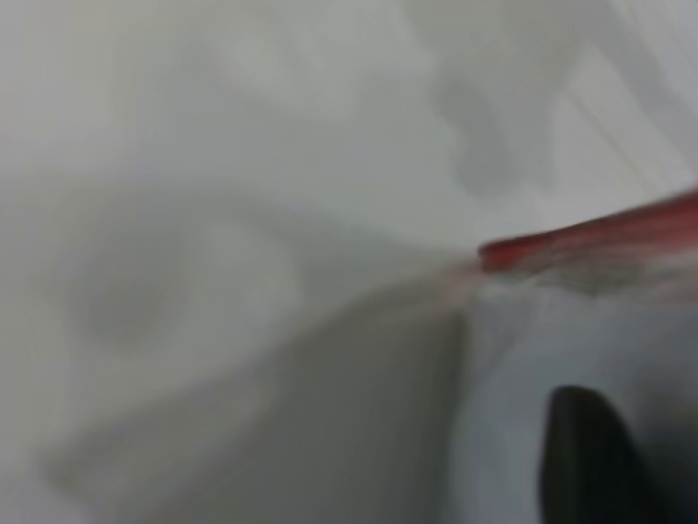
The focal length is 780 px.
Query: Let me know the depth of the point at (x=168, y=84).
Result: Somewhere near 25.7 centimetres.
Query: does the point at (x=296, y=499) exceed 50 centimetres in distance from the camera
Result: no
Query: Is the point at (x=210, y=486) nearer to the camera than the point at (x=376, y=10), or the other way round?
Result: The nearer one is the point at (x=210, y=486).
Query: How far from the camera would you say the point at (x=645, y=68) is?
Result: The depth is 51.1 centimetres.
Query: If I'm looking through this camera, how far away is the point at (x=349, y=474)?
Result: The camera is 23.7 centimetres from the point at (x=349, y=474).
